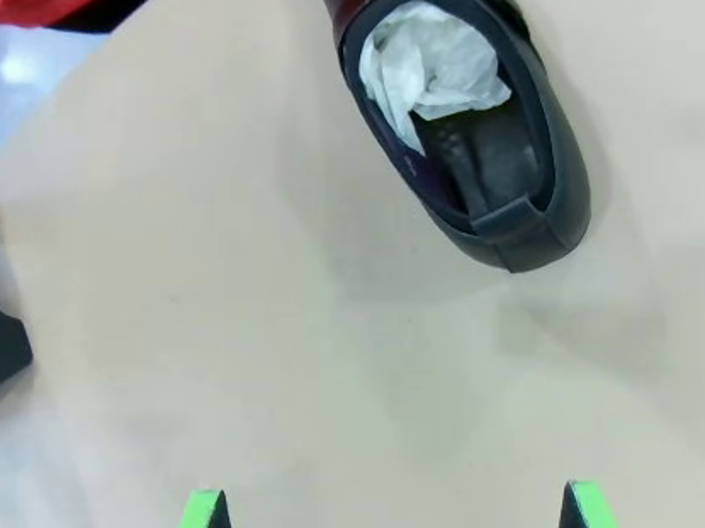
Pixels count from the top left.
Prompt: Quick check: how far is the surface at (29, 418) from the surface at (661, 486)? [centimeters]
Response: roughly 50.9 centimeters

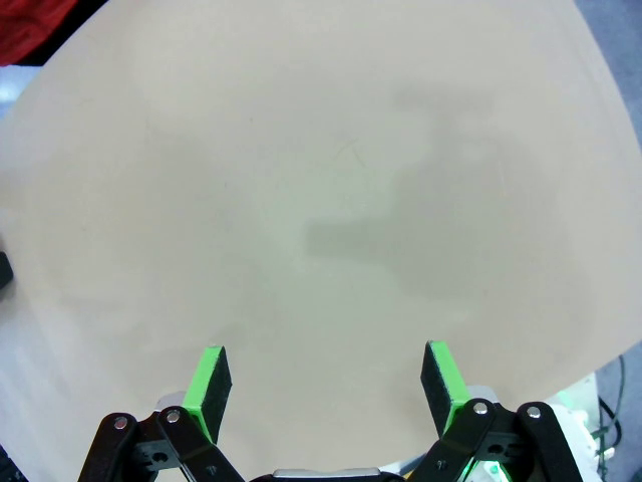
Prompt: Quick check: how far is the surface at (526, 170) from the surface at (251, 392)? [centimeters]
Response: roughly 33.3 centimeters

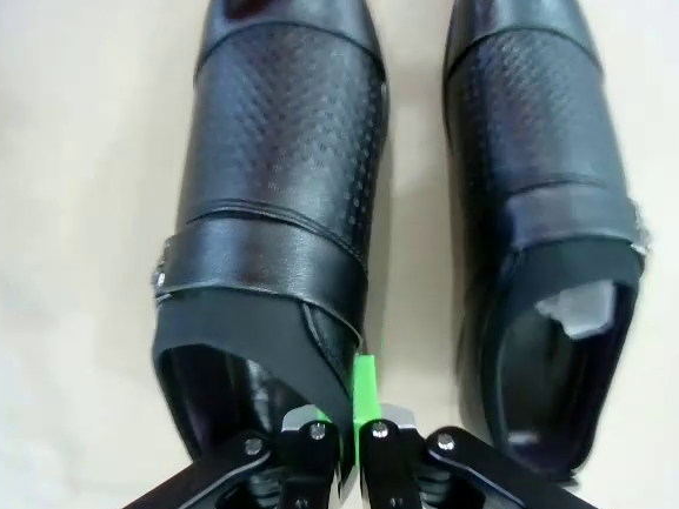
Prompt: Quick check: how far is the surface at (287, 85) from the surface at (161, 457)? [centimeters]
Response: roughly 27.4 centimeters

